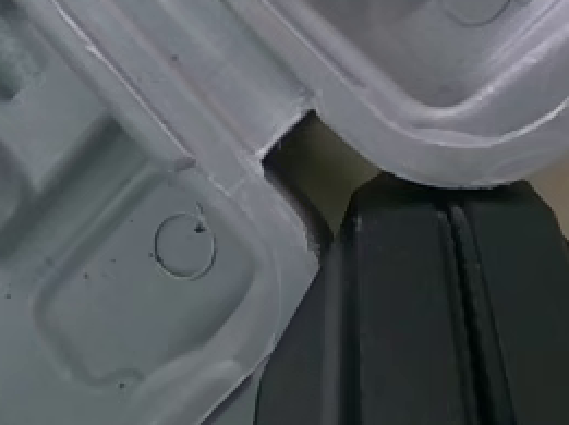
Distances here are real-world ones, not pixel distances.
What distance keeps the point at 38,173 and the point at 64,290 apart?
0.015 m

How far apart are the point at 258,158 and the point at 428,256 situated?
0.068ft

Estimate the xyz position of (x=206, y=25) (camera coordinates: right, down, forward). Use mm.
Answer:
(-8, -20, 91)

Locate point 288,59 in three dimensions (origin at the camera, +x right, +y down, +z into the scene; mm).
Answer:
(0, -16, 88)

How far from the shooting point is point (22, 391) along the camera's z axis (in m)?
0.113

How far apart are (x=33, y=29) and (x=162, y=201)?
2.5cm

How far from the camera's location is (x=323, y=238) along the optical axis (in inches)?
3.44

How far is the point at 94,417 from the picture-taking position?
11.0cm

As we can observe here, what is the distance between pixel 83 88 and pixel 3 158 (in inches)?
0.49

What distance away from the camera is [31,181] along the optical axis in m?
0.104

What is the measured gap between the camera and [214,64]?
90 mm

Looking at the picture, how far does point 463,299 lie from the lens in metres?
0.073

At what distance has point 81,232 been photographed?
0.349 feet

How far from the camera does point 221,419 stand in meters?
0.089

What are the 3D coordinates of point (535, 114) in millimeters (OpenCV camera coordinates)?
(24, -9, 80)

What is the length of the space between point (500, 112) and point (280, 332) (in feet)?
0.099

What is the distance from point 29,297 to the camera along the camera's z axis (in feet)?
0.362
